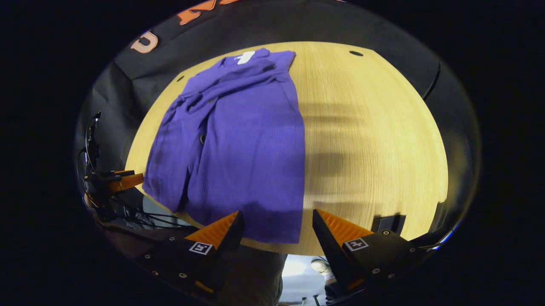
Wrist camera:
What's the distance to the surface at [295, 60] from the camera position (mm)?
The camera sees the surface at [295, 60] at a depth of 303 mm.
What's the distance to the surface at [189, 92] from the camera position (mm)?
The camera sees the surface at [189, 92] at a depth of 305 mm.
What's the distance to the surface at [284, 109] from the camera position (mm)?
The camera sees the surface at [284, 109] at a depth of 229 mm.
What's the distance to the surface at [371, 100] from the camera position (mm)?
The camera sees the surface at [371, 100] at a depth of 204 mm.
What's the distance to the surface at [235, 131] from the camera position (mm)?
The camera sees the surface at [235, 131] at a depth of 236 mm.
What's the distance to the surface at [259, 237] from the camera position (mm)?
The camera sees the surface at [259, 237] at a depth of 167 mm.
